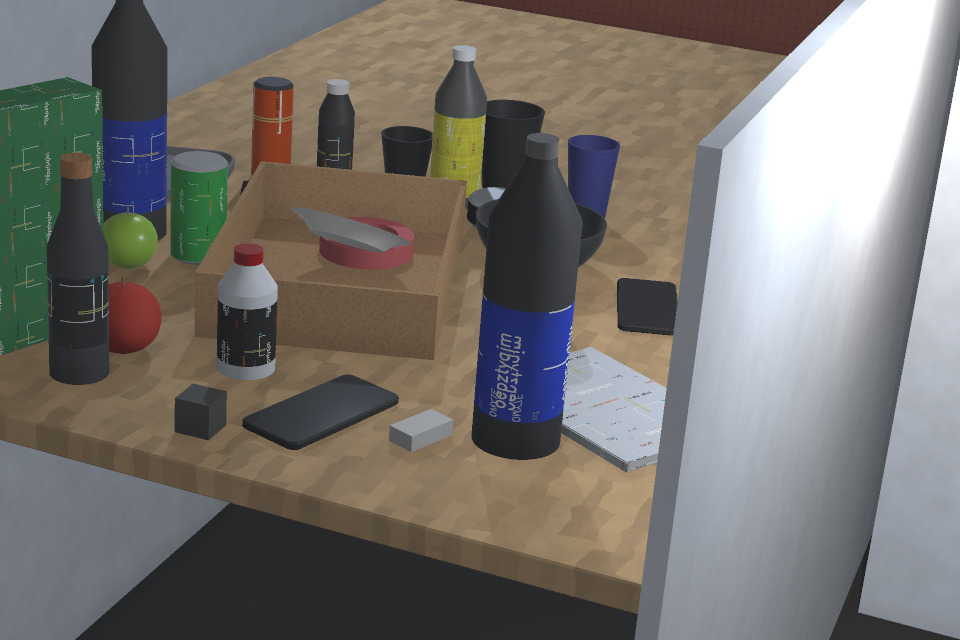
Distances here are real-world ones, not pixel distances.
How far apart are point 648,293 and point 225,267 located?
0.496 m

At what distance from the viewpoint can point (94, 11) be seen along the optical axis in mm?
2481

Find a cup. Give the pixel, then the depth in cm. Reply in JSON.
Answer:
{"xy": [592, 170], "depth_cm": 231.0}

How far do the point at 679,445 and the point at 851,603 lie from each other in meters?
1.703

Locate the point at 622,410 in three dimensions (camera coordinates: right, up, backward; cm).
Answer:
(14.5, -9.2, -183.9)

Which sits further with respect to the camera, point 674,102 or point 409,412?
point 674,102

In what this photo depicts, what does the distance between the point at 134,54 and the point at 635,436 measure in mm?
759

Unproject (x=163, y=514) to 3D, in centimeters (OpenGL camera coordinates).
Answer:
(-52.4, -32.2, -299.6)

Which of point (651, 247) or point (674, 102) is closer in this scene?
point (651, 247)

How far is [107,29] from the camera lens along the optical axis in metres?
2.098

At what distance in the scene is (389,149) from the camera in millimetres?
2396

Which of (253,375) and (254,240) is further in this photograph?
(254,240)

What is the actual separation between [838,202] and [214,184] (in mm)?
713

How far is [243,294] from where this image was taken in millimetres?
1826

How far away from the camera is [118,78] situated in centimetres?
209.9

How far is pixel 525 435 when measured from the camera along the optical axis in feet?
5.696

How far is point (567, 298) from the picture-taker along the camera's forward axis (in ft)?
5.569

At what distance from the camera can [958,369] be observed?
282.6cm
